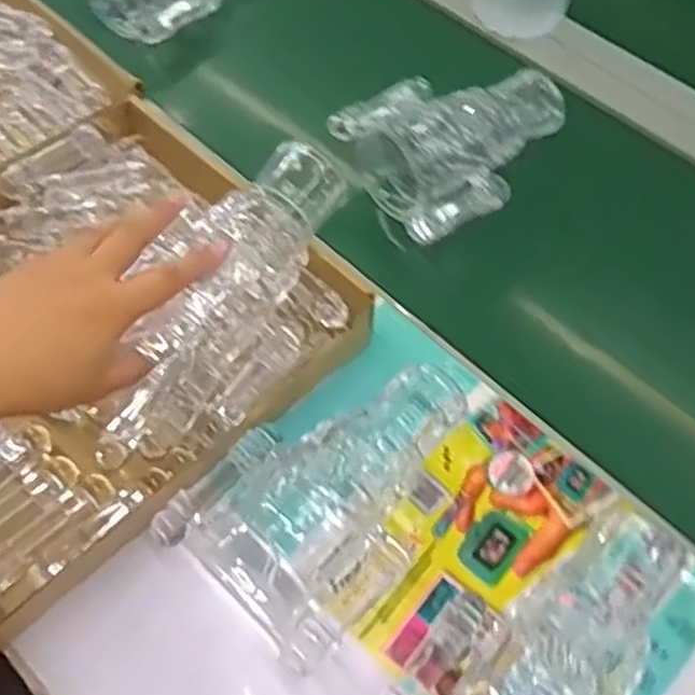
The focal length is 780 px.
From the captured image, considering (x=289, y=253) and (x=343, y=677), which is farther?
(x=289, y=253)

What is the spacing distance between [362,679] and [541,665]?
98 mm

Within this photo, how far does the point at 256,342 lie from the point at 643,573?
265 mm

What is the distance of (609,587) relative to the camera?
1.400 ft

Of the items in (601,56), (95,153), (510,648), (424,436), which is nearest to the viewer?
(510,648)

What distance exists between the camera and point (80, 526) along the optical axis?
18.28 inches

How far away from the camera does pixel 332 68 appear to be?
2.902 ft

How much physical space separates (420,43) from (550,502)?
0.570 m

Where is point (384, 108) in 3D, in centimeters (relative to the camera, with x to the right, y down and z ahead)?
(2.9, -18.8, 61.4)

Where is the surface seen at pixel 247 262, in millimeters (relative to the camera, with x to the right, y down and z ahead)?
(-62, -53, 482)

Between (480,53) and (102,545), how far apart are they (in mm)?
674

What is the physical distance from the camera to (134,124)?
2.001 feet

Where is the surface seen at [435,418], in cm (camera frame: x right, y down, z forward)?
(5.4, 4.4, 47.8)

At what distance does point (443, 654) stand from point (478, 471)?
13.8 cm

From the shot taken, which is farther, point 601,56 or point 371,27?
point 371,27

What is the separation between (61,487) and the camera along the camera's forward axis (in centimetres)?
48.1

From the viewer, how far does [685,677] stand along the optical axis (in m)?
0.444

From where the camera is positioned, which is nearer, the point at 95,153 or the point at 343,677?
the point at 343,677

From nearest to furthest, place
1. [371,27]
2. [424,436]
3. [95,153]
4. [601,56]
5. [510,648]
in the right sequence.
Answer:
[510,648], [424,436], [95,153], [601,56], [371,27]

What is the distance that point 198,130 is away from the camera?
0.745 meters

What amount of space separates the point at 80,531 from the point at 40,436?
2.76 inches

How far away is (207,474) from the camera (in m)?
0.461

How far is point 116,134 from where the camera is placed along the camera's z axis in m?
0.605
